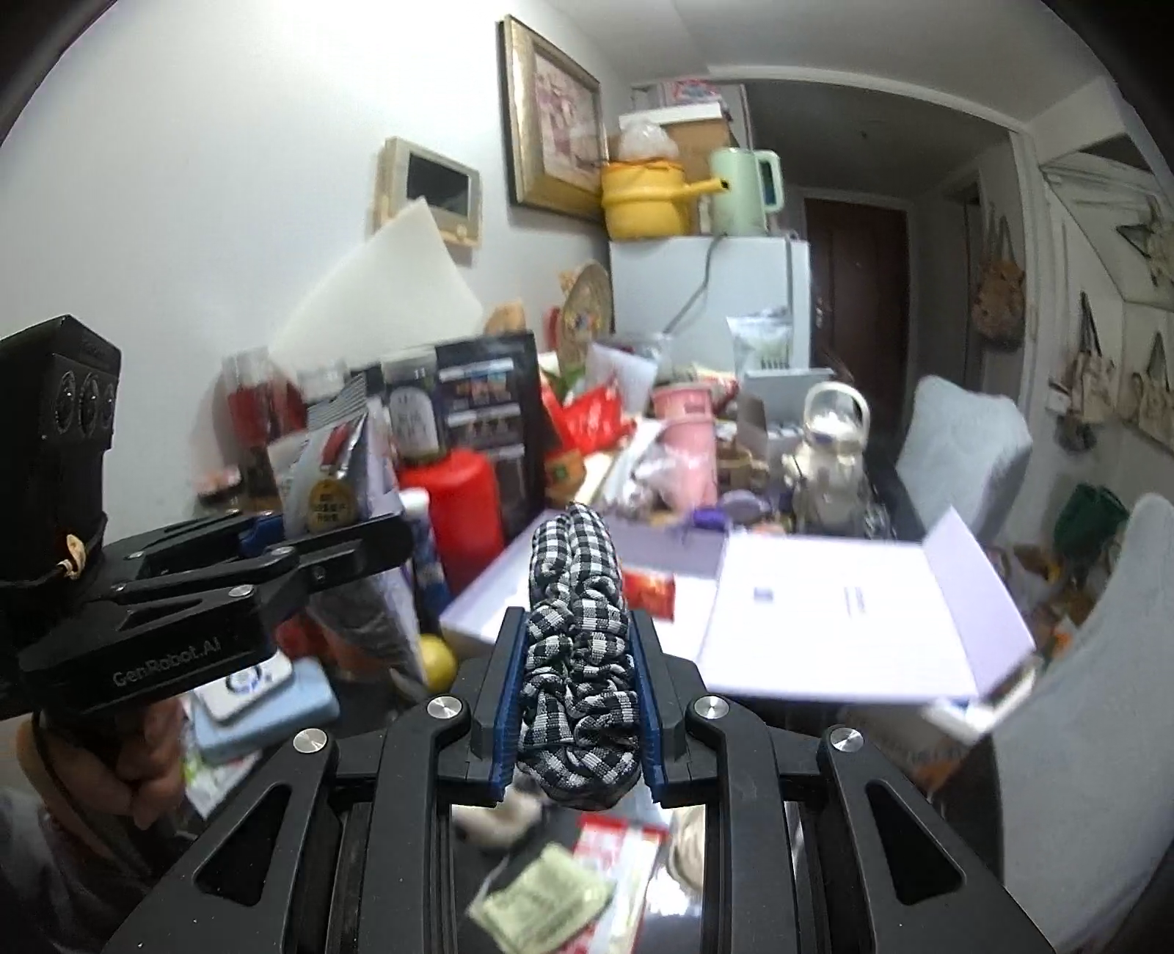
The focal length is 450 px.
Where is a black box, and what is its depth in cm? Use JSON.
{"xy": [483, 396], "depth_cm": 51.4}
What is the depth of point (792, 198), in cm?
280.9
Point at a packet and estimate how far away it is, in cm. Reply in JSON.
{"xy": [329, 470], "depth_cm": 13.4}
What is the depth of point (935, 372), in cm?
252.7
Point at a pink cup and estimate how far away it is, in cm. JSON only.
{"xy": [688, 424], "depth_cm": 56.9}
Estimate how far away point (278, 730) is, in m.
0.293
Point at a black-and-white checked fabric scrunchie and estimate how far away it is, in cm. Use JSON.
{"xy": [580, 630], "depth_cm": 10.3}
